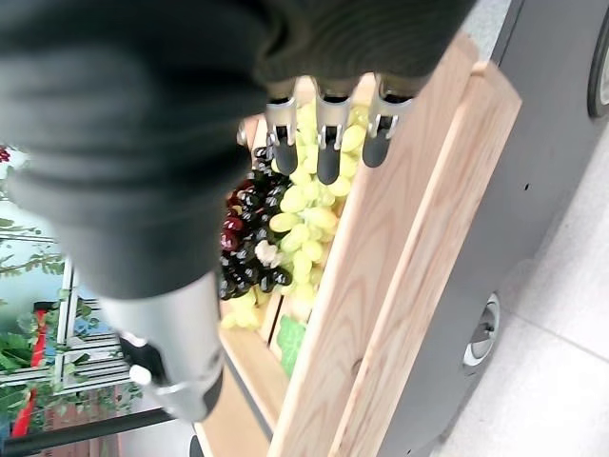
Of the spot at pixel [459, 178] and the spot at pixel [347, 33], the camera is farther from the spot at pixel [459, 178].
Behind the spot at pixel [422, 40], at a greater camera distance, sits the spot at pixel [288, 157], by 10.4 cm.
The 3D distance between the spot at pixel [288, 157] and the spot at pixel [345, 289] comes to 8.6 cm.
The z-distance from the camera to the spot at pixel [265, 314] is 40.7 cm.
